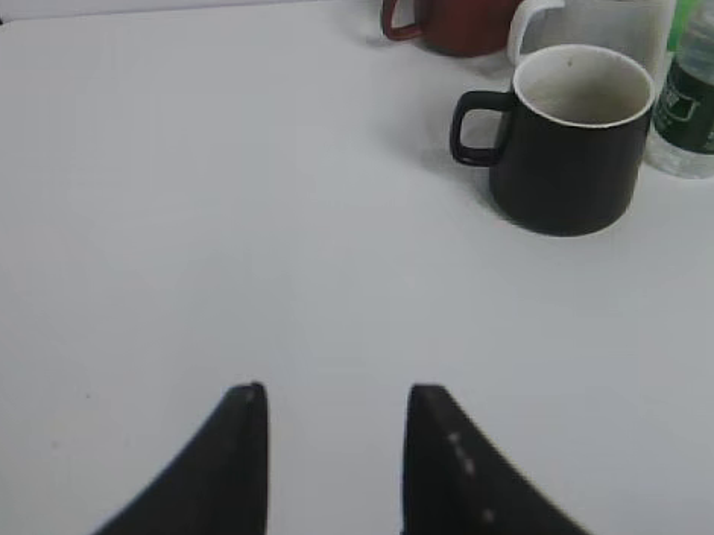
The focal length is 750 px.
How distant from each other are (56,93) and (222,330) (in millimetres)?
287

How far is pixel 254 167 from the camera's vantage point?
527 millimetres

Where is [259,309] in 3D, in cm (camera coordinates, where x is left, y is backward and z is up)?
(5.9, -44.4, -2.5)

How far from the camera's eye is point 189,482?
86 mm

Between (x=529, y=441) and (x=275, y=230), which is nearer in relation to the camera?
(x=529, y=441)

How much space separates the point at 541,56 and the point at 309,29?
0.243 m

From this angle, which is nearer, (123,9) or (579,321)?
(579,321)

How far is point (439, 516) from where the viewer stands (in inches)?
3.70

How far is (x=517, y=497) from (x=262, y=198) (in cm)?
43.4

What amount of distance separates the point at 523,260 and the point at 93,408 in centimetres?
26.6

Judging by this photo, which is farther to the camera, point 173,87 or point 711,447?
point 173,87

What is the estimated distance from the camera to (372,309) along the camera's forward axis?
1.456 feet

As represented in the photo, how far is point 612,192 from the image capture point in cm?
46.9

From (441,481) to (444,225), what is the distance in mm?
401

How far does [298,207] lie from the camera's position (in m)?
0.501

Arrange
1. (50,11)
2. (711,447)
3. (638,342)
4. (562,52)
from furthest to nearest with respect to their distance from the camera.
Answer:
1. (50,11)
2. (562,52)
3. (638,342)
4. (711,447)

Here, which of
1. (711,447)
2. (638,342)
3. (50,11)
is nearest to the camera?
(711,447)

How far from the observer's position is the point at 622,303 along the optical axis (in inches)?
17.54

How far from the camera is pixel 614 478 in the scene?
376mm

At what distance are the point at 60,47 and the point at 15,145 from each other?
0.130 meters

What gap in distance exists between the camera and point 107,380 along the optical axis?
1.356 ft

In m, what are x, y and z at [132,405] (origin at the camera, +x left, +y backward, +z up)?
(0.121, -0.403, -0.074)

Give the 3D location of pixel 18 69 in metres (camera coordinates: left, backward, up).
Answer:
(0.284, -0.613, 0.167)
